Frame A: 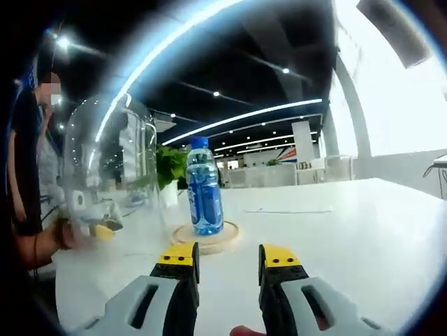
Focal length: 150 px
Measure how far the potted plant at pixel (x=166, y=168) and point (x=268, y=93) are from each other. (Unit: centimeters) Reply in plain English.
A straight line from the potted plant at pixel (x=166, y=168) to point (x=268, y=93) would be 347.2 cm long.
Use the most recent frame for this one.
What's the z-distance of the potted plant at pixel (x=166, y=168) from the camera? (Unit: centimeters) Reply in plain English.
In camera coordinates, the potted plant at pixel (x=166, y=168) has a depth of 62.6 cm.
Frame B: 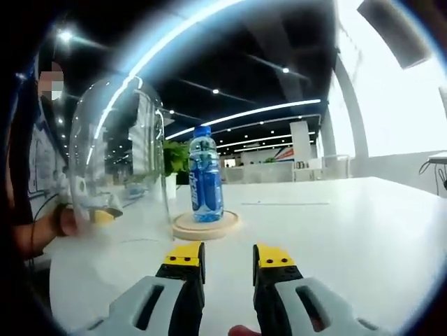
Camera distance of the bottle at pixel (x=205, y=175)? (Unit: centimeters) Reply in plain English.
In camera coordinates, the bottle at pixel (x=205, y=175) has a depth of 29.5 cm.
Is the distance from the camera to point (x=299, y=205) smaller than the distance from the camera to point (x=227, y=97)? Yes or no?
Yes
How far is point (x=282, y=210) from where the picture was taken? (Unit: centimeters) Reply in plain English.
Measured from the camera, point (x=282, y=210) is 37.6 cm away.
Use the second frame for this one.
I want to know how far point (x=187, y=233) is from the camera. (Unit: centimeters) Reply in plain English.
Seen from the camera, point (x=187, y=233) lies at a depth of 25.1 cm.
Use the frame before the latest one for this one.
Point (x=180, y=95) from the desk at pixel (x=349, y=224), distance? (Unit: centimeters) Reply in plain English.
The estimated distance from the desk at pixel (x=349, y=224) to point (x=180, y=95) is 365.8 cm.
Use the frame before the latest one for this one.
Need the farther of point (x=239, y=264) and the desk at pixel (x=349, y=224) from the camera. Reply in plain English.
Between point (x=239, y=264) and the desk at pixel (x=349, y=224), the more distant from the lens is the desk at pixel (x=349, y=224).
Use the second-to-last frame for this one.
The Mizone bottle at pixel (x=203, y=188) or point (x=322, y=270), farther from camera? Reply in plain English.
For the Mizone bottle at pixel (x=203, y=188) versus point (x=322, y=270), the deeper object is the Mizone bottle at pixel (x=203, y=188).
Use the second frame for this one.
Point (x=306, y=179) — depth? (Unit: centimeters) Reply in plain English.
Point (x=306, y=179) is at a depth of 281.0 cm.
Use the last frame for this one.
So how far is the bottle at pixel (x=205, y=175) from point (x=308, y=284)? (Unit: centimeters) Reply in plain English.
The direct distance between the bottle at pixel (x=205, y=175) and point (x=308, y=284) works out to 26.8 cm.
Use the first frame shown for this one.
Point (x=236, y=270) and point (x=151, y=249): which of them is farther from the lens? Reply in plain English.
Of the two, point (x=236, y=270) and point (x=151, y=249), the farther is point (x=151, y=249).
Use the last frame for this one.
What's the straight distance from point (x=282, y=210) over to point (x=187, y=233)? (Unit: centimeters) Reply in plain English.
In the real scene, point (x=282, y=210) and point (x=187, y=233) are separated by 25.7 cm, point to point.
